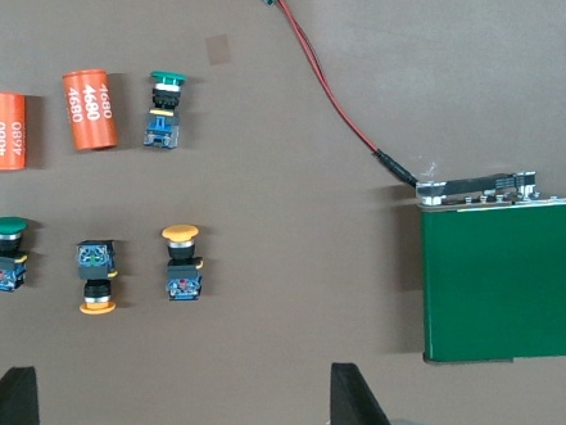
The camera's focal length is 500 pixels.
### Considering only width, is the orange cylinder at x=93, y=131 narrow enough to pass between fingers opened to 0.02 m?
No

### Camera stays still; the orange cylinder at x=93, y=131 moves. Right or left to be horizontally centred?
Right

